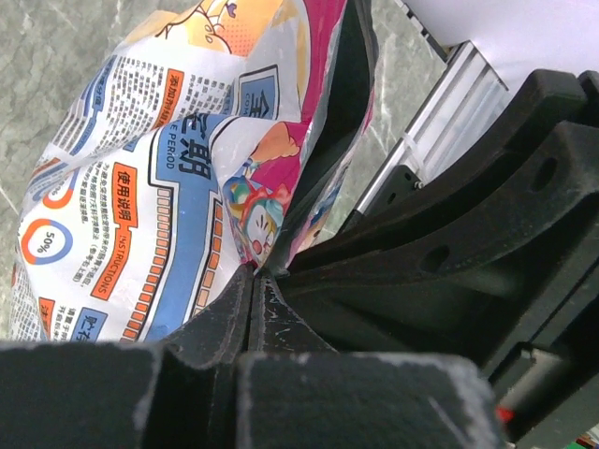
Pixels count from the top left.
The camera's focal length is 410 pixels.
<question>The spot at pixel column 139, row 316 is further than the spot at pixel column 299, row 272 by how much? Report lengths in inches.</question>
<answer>0.9 inches.</answer>
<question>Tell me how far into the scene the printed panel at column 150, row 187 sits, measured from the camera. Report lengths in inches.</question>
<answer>7.0 inches.</answer>
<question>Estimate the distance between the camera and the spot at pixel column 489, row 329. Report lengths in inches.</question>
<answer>4.3 inches.</answer>
